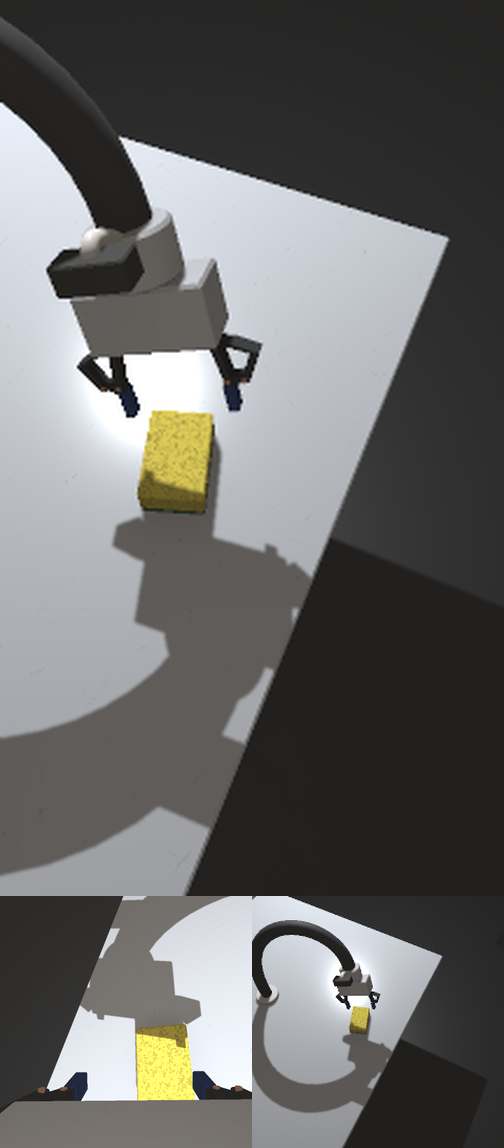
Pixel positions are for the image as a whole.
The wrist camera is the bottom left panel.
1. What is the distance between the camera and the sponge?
8.6 inches.
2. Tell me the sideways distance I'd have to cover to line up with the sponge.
It comes to 1.1 inches right.
